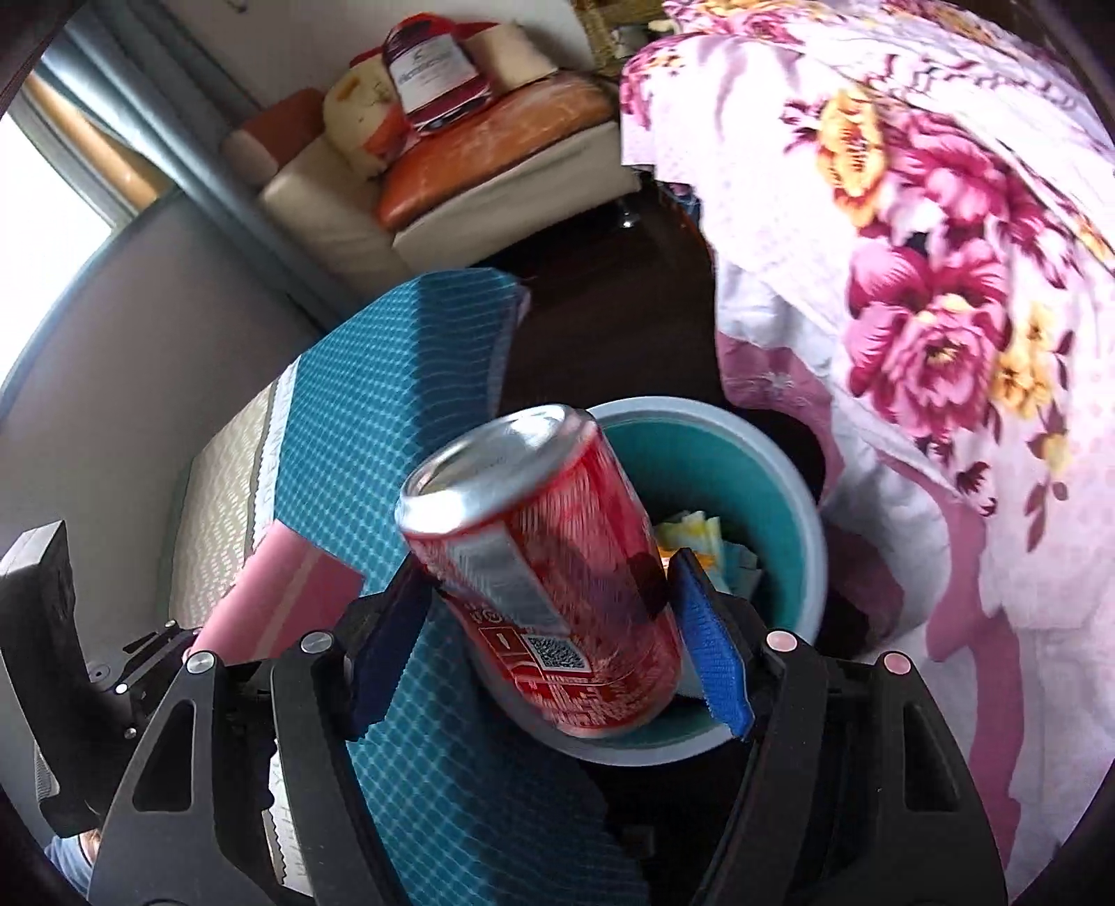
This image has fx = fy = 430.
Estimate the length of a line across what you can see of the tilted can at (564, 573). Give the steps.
Physical span ≈ 5.7 cm
Edges: (463, 627), (651, 527)
Apparent span = √((651 − 463)² + (627 − 527)²) = 213 px
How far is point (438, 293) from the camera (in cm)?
41.5
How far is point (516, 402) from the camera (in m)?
1.01
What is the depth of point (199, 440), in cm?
65.6
